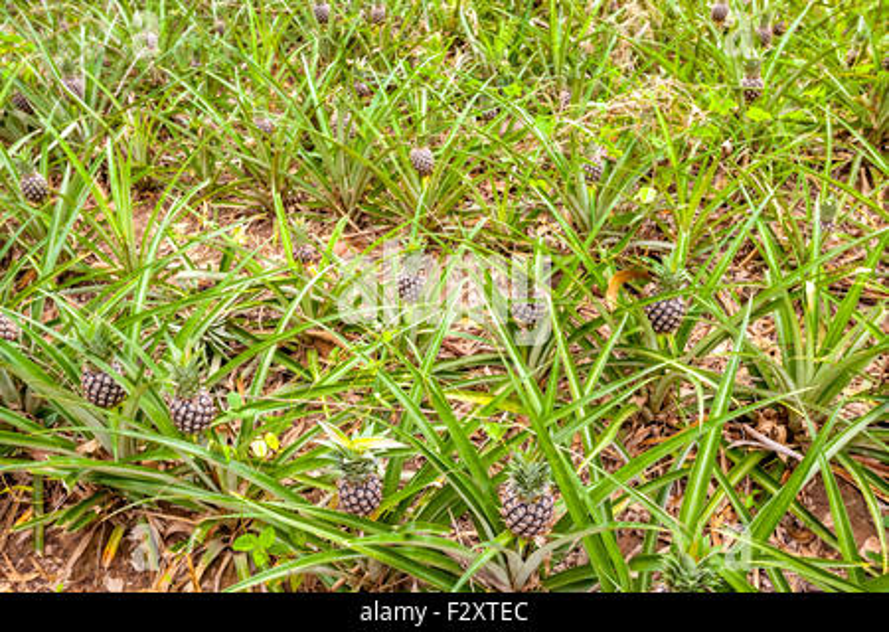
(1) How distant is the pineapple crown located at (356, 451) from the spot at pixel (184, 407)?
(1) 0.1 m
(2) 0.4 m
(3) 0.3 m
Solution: 2
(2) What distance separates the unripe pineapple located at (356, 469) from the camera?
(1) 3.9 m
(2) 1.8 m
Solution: 2
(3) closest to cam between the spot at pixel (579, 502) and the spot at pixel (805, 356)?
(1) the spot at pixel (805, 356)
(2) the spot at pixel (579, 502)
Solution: 2
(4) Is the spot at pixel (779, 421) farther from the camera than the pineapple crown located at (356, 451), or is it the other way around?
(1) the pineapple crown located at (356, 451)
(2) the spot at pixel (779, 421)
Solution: 2
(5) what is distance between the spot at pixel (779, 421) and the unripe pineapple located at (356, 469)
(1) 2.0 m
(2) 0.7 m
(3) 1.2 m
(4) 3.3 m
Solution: 3
